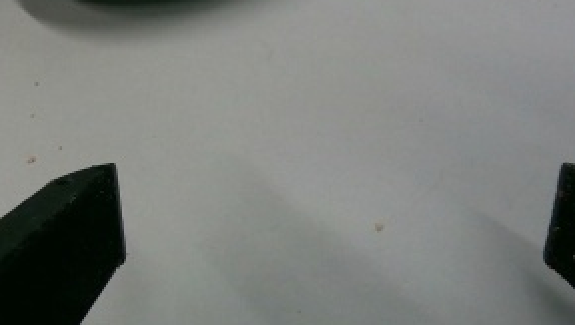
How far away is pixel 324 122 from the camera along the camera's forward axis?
0.14 meters

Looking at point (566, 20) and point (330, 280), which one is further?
point (566, 20)

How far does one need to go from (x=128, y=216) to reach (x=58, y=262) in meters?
0.07

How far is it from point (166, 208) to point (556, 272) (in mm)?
105

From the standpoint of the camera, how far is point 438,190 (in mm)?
121

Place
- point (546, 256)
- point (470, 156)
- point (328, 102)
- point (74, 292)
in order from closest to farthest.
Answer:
point (74, 292) < point (546, 256) < point (470, 156) < point (328, 102)

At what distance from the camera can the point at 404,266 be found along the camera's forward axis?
0.11 meters

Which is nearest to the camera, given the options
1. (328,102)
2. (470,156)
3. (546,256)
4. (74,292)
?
(74,292)

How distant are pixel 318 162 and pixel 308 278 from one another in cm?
3.5

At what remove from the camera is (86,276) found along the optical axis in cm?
7.4

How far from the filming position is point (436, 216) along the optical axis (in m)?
0.12

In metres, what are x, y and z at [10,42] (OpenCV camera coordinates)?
(-0.128, -0.056, 0.198)

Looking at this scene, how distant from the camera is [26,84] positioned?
18.0 cm

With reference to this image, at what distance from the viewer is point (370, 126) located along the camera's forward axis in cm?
13.6

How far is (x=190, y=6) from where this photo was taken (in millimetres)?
187

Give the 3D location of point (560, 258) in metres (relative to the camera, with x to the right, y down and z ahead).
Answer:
(0.051, 0.018, 0.082)

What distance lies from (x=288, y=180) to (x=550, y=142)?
0.08 metres

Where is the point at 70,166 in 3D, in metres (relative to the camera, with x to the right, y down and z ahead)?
(-0.076, 0.001, 0.152)

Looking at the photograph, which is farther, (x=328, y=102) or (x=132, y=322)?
(x=328, y=102)

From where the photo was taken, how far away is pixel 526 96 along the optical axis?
0.13 m

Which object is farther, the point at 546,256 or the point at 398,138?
the point at 398,138

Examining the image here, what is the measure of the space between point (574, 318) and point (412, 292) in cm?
3.6

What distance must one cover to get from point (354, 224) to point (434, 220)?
2.1 cm
